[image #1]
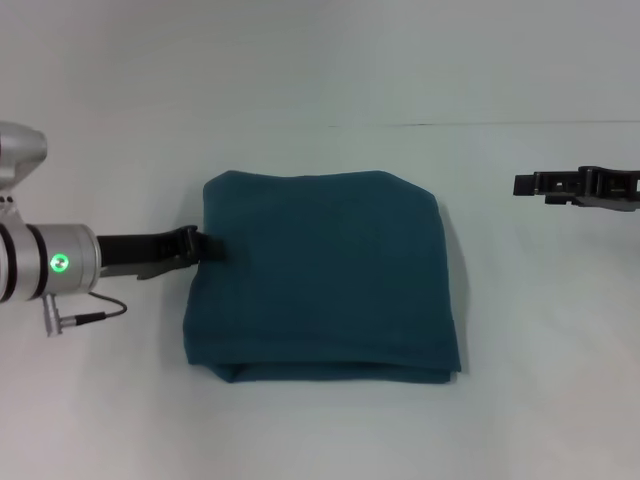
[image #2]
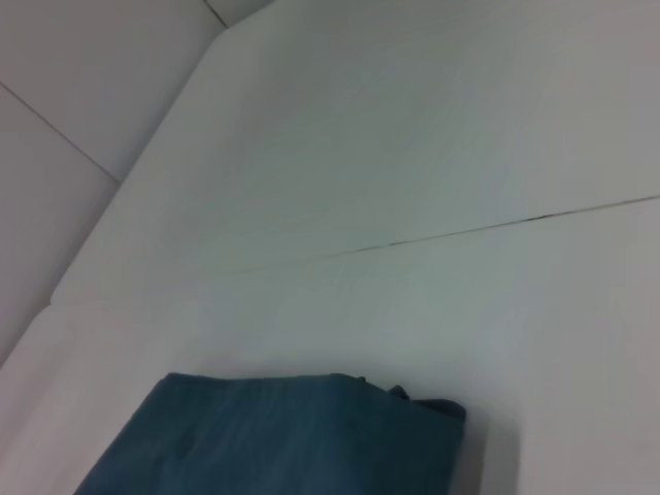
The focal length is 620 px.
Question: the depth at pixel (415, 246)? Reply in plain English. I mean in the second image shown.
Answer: The depth is 45.0cm.

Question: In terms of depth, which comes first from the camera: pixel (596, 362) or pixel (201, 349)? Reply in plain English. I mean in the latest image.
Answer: Pixel (596, 362) is closest.

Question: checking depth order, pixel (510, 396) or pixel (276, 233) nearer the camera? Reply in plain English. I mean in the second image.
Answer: Pixel (510, 396) is nearer the lens.

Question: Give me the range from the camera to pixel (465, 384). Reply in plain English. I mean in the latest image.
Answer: Around 35.1cm.

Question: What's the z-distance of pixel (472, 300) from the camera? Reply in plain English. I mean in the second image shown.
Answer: Depth: 38.6cm.

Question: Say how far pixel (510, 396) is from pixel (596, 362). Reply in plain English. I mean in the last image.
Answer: The distance is about 4.6cm.

